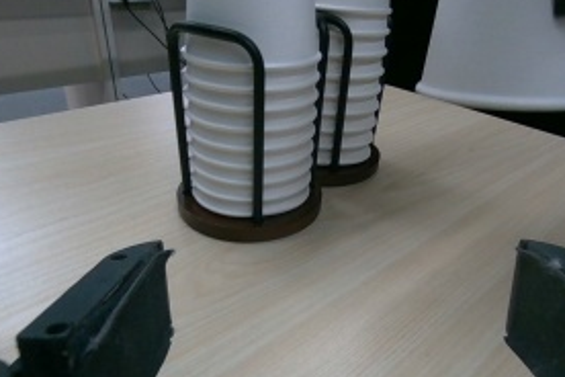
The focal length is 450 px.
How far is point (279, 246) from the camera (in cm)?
29.3
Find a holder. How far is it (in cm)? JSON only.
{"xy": [258, 228], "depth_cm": 28.9}
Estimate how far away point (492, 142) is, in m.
0.464
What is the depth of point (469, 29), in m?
0.195
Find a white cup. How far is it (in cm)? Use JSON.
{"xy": [514, 58], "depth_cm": 18.9}
